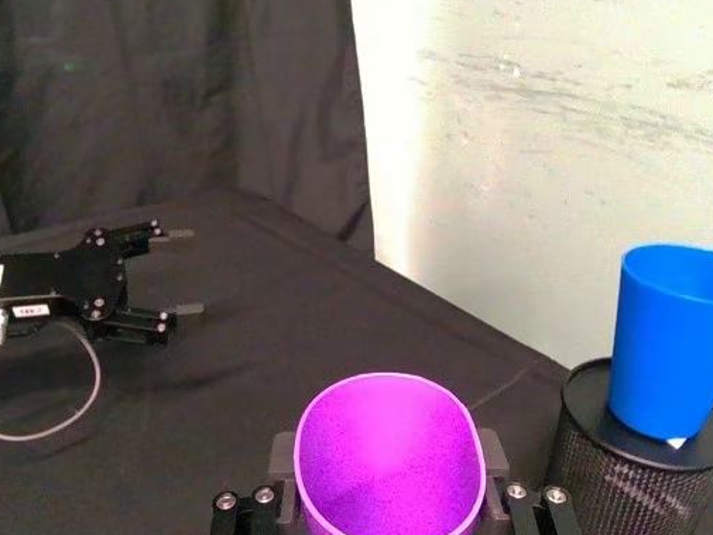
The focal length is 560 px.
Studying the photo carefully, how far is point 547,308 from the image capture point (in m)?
0.836

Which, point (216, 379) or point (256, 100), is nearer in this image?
point (216, 379)

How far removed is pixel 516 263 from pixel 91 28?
2.238 ft

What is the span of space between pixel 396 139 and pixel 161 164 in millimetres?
418

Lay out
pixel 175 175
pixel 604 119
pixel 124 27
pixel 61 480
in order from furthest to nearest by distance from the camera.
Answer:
1. pixel 175 175
2. pixel 124 27
3. pixel 604 119
4. pixel 61 480

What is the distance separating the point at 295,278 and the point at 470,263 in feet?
1.365

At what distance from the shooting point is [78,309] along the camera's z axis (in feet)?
1.198

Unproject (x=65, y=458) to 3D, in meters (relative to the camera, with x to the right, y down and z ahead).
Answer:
(-0.206, 0.135, 0.386)

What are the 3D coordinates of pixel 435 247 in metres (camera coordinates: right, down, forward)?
(0.143, -0.036, 1.013)

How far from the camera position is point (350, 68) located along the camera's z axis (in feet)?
2.893

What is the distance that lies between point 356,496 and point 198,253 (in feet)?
1.818

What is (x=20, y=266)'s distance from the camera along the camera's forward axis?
1.221ft

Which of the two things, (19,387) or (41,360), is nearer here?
(19,387)

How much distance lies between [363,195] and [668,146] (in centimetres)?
48.0

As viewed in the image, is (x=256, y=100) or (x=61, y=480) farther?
(x=256, y=100)

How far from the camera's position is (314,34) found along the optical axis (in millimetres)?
851

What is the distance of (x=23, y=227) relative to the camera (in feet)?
2.487

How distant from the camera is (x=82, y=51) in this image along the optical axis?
0.722m

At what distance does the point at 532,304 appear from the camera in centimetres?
85.7

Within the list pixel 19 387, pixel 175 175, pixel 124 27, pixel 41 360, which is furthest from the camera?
pixel 175 175

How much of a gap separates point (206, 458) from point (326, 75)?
0.662 meters

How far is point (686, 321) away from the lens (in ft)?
0.775

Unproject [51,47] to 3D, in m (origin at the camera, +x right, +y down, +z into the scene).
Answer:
(-0.391, -0.283, 0.701)
